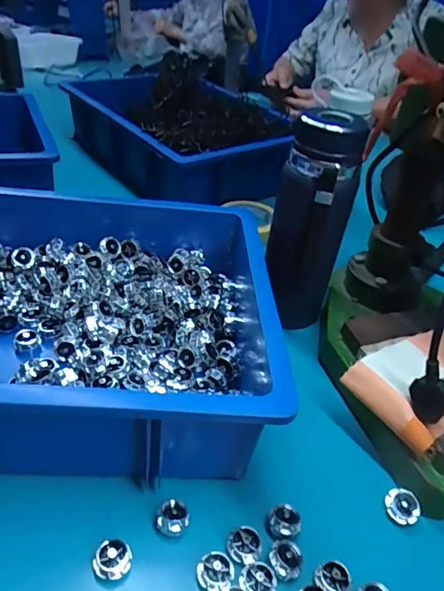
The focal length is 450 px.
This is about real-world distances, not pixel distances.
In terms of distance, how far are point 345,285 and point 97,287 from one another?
0.305 m

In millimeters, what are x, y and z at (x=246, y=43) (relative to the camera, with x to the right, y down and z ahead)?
(65, -680, 1217)

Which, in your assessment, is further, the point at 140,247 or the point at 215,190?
the point at 215,190

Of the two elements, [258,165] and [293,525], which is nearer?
[293,525]

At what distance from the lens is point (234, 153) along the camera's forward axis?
778 millimetres

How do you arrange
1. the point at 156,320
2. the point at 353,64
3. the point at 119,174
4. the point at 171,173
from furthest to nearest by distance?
the point at 353,64 → the point at 119,174 → the point at 171,173 → the point at 156,320

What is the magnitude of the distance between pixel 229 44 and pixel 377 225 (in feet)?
2.749

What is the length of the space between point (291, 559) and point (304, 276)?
295mm

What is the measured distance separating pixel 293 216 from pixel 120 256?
218 millimetres

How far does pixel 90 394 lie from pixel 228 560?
0.512ft

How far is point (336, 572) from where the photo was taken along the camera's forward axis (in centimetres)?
32.0

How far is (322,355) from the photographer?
509 mm

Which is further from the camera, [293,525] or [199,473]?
[199,473]

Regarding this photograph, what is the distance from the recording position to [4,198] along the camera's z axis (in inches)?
23.07

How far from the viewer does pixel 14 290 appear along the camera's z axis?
0.525 metres

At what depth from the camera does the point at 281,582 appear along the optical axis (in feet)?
1.032

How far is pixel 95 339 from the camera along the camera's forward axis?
0.460 metres

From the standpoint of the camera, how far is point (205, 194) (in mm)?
829

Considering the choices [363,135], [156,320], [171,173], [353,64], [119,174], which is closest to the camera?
[363,135]

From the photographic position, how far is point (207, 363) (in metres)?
0.461

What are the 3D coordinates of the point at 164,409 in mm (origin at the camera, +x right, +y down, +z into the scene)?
(-38, 75, 296)

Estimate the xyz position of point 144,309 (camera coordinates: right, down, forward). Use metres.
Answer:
(-0.086, 0.015, 0.502)

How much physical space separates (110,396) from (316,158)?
315mm
